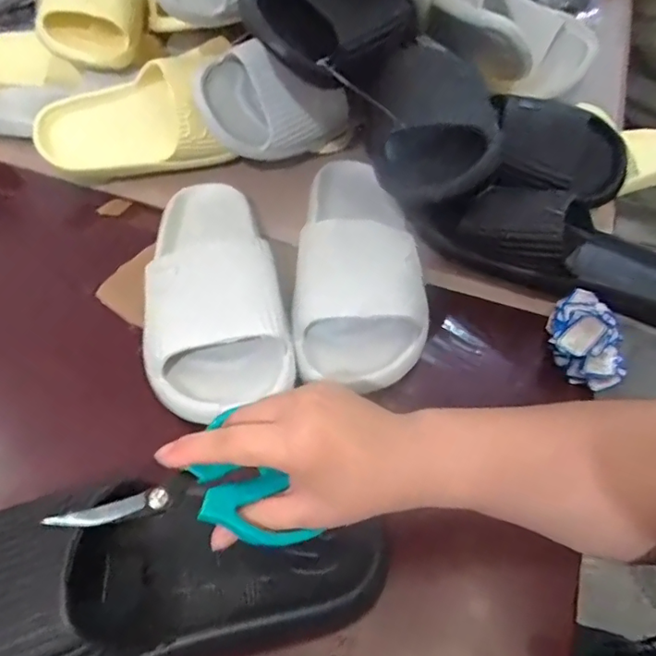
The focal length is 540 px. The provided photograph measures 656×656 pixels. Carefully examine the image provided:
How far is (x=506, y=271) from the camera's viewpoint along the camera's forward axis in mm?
476

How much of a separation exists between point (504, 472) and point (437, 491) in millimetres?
39

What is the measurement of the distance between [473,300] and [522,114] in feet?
0.569

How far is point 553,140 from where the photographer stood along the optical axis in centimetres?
49.2

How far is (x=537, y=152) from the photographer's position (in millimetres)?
486

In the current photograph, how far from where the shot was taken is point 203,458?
27.0 cm

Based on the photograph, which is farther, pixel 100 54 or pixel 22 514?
pixel 100 54

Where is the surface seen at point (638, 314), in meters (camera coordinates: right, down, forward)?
(0.254, -0.011, 0.445)

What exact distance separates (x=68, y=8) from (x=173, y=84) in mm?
182

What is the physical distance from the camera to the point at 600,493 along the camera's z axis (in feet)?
0.998

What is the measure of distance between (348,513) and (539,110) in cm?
40.5

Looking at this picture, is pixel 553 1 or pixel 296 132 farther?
pixel 553 1

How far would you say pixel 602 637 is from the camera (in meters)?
0.471

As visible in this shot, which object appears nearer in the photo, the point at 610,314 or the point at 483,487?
the point at 483,487

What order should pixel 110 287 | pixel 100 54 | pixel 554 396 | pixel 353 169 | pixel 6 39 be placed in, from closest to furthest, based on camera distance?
pixel 554 396
pixel 110 287
pixel 353 169
pixel 100 54
pixel 6 39

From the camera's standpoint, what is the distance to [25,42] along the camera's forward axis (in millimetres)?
668

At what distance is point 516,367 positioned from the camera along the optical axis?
0.434 m

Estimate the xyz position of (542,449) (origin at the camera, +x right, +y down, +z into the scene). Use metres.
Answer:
(0.123, 0.070, 0.310)

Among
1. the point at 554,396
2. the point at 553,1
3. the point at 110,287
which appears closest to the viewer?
the point at 554,396

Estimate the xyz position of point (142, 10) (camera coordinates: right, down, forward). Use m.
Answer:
(-0.213, -0.365, 0.624)

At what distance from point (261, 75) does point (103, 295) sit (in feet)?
0.823

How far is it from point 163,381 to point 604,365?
0.331 meters

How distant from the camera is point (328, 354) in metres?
0.424
